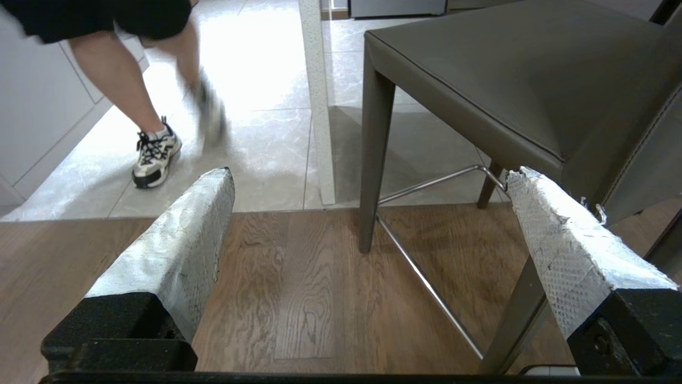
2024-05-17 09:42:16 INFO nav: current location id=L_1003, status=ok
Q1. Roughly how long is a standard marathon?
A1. About 42.2 kilometres

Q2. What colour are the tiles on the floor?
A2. Light grey

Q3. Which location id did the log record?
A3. L_1003

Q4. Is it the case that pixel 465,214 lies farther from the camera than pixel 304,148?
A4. no

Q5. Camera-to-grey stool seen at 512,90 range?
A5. 38.2 centimetres

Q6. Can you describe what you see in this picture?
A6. Between my two silvery-wrapped fingers I see a wood floor with a tall grey-brown seat on the right, and a person in dark shorts and sneakers walking on a tiled floor beyond.

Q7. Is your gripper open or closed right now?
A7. My gripper is open.

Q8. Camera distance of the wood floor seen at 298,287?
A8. 83.9 centimetres

